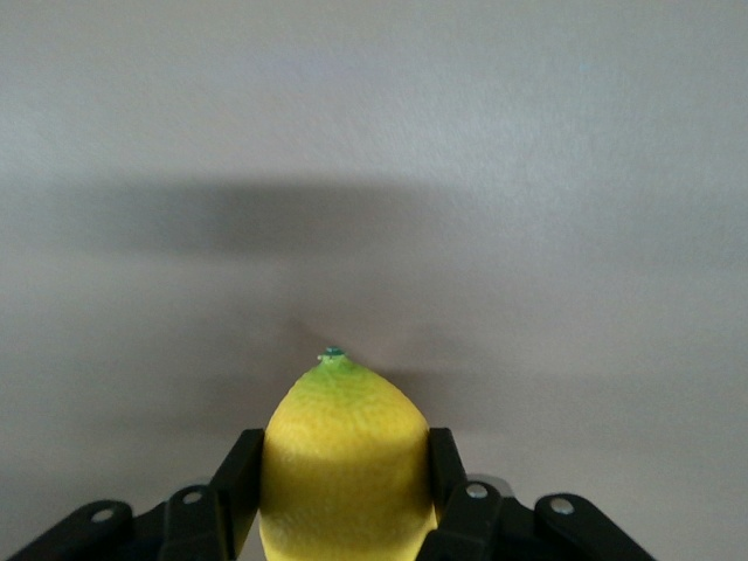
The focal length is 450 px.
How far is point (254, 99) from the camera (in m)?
0.180
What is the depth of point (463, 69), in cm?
17.6
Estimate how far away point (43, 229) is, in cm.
19.3
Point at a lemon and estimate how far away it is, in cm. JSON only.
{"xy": [344, 479], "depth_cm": 12.6}
